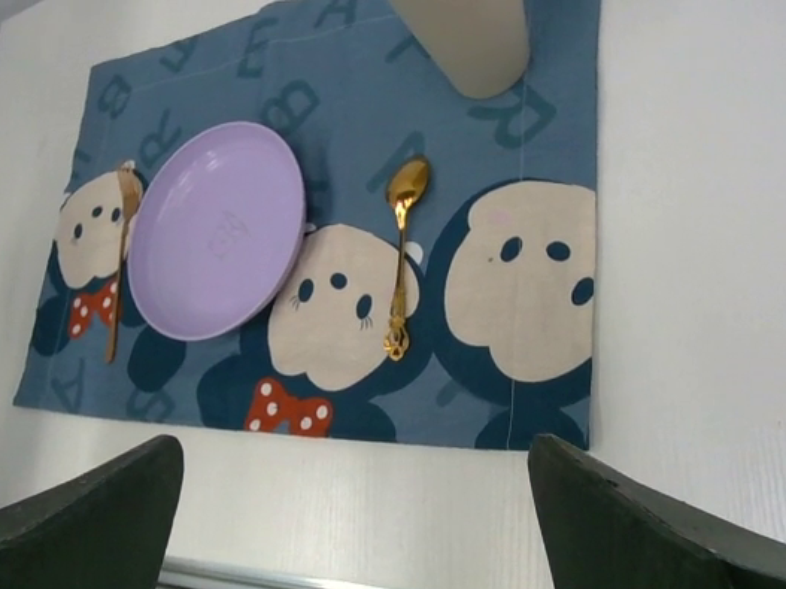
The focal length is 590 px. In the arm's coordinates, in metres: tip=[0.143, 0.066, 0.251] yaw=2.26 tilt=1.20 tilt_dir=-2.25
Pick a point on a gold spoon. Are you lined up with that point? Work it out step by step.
Gold spoon: at (409, 182)
Spot straight below the gripper: (543, 492)
Offset right in the image ≈ -0.079 m
Offset up in the image ≈ 0.233 m
Image right, in the arm's axes = (cos(yaw), sin(yaw)) = (cos(2.26), sin(2.26)) = (-0.636, 0.772)
Image up, in the arm's axes = (-sin(yaw), cos(yaw)) = (-0.772, -0.636)
Move = offset right × image right + offset up × image up = -0.079 × (-0.636, 0.772) + 0.233 × (-0.772, -0.636) = (-0.130, -0.209) m
Goal = tip + move = (0.143, 0.066) + (-0.130, -0.209) = (0.013, -0.143) m
Distance to move = √((-0.130)² + (-0.209)²) = 0.246 m
Lined up (within 0.02 m)? 0.246 ≥ 0.02, so no
